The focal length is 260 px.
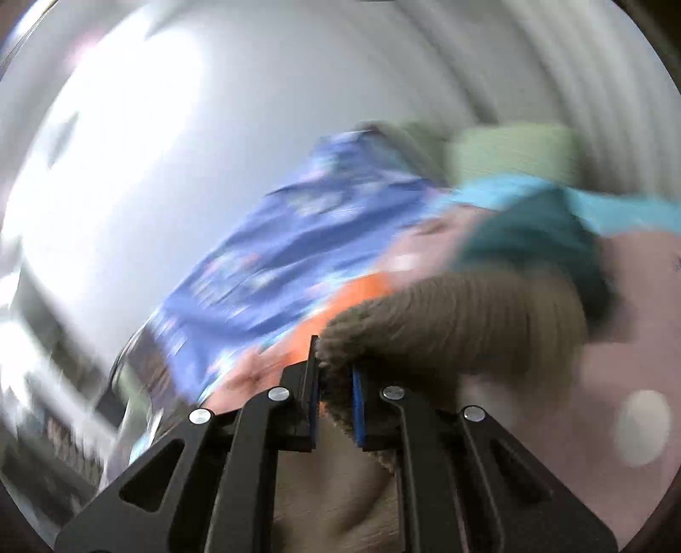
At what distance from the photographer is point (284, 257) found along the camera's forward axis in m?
1.062

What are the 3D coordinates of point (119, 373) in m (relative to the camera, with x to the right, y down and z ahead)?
(-1.479, 0.654, 1.247)

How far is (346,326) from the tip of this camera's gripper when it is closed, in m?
0.037

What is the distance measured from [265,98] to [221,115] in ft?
0.813

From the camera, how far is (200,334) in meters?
1.128

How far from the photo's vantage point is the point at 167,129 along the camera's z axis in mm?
1057

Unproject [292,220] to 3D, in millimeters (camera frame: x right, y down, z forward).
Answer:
(-182, -236, 1064)

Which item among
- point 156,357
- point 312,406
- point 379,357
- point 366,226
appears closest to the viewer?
point 312,406

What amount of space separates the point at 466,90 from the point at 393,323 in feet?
3.616

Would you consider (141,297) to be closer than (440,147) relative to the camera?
No

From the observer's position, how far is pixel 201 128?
1083 mm

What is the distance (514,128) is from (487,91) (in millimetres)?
231

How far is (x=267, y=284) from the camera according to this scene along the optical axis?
107.1 cm

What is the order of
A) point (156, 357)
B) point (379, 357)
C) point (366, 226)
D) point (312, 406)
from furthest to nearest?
1. point (156, 357)
2. point (366, 226)
3. point (379, 357)
4. point (312, 406)

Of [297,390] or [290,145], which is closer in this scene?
[297,390]

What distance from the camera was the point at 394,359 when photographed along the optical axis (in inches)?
3.77

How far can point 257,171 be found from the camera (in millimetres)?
1165

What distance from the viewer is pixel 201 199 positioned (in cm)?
118.1

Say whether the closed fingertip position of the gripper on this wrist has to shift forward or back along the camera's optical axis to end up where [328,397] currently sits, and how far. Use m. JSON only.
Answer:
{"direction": "back", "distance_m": 0.033}

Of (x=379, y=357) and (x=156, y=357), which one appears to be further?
(x=156, y=357)

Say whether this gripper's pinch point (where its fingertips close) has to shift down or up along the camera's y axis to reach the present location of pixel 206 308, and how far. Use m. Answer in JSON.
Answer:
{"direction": "down", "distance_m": 0.108}

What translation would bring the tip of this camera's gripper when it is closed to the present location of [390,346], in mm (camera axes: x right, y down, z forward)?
(19, -11, -35)

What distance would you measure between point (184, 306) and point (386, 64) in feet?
5.255

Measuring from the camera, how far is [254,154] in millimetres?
1145

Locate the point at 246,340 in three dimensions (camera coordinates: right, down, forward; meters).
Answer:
(-0.391, 0.275, 1.075)

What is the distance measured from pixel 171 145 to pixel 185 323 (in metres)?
0.963

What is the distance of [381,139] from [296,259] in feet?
2.092
